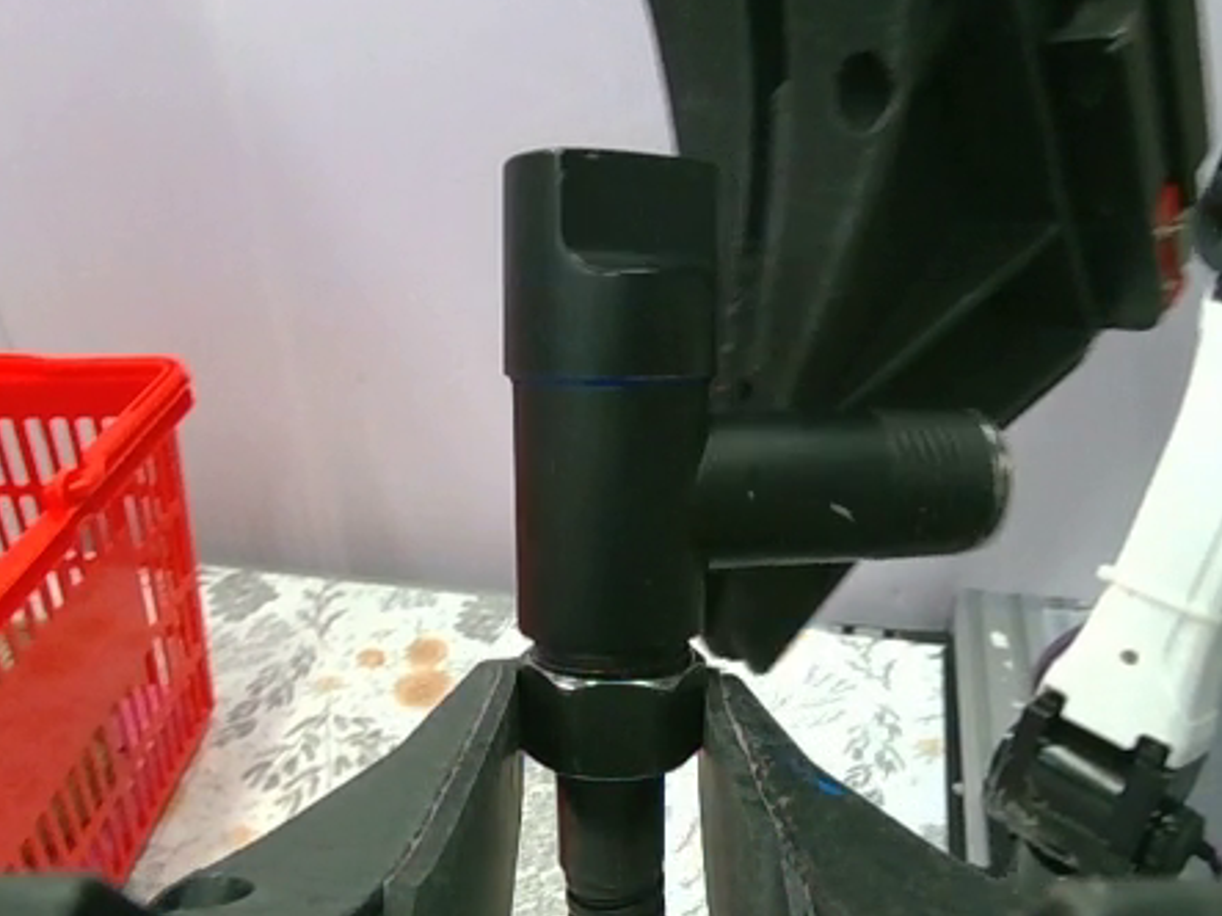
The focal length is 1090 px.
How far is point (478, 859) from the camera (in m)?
0.08
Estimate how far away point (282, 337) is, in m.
0.80
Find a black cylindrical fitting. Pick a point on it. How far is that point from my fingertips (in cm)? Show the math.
Where the fingertips would meet: at (611, 692), depth ≈ 14.9 cm
Black cylindrical fitting: at (873, 484), depth ≈ 13.8 cm
Ahead = object depth - fingertip depth = 13.8 - 14.9 = -1.1 cm
Right of the fingertips ≈ 3.3 cm
Down from the fingertips ≈ -2.8 cm
Total distance = sqrt(ahead^2 + right^2 + down^2) = sqrt((-1.1)^2 + 3.3^2 + (-2.8)^2) = 4.5 cm
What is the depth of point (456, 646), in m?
0.78
